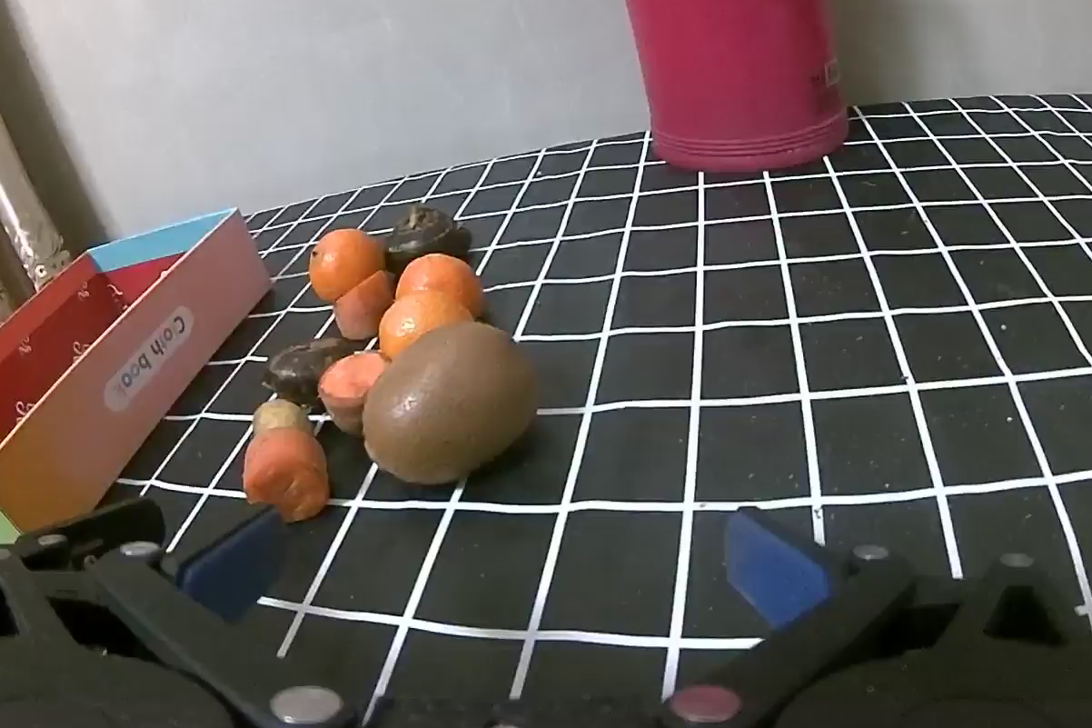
[request] Please say whether the kiwi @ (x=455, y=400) appears left or right of the printed cardboard box @ (x=61, y=395) in the photo.
[reply] Right.
[request] So the gripper opens to 4cm. Is the kiwi narrow enough for it?
[reply] No.
